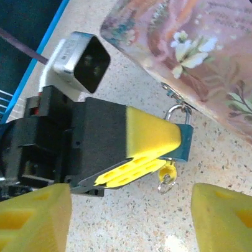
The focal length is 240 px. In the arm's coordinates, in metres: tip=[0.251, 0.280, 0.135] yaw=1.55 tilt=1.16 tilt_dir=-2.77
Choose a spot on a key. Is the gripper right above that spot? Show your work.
Key: at (166, 172)
Where the gripper would land: (186, 208)
Gap right in the image ≈ -0.051 m
Gap up in the image ≈ 0.042 m
Image right, in the arm's axes = (cos(yaw), sin(yaw)) = (cos(1.55), sin(1.55)) = (0.021, 1.000)
Image up, in the arm's axes = (-sin(yaw), cos(yaw)) = (-1.000, 0.021)
Move = gap right × image right + gap up × image up = -0.051 × (0.021, 1.000) + 0.042 × (-1.000, 0.021) = (-0.043, -0.050) m
Target = tip + move = (0.251, 0.280) + (-0.043, -0.050) = (0.208, 0.230) m
Length of the move = √((-0.043)² + (-0.050)²) = 0.066 m
Lined up (within 0.02 m)? 0.066 ≥ 0.02, so no
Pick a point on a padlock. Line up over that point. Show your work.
Padlock: at (183, 141)
Where the gripper would land: (186, 208)
Gap right in the image ≈ -0.010 m
Gap up in the image ≈ 0.047 m
Image right, in the arm's axes = (cos(yaw), sin(yaw)) = (cos(1.55), sin(1.55)) = (0.021, 1.000)
Image up, in the arm's axes = (-sin(yaw), cos(yaw)) = (-1.000, 0.021)
Move = gap right × image right + gap up × image up = -0.010 × (0.021, 1.000) + 0.047 × (-1.000, 0.021) = (-0.047, -0.009) m
Target = tip + move = (0.251, 0.280) + (-0.047, -0.009) = (0.204, 0.271) m
Length of the move = √((-0.047)² + (-0.009)²) = 0.048 m
Lined up already (within 0.02 m)? 0.048 ≥ 0.02, so no
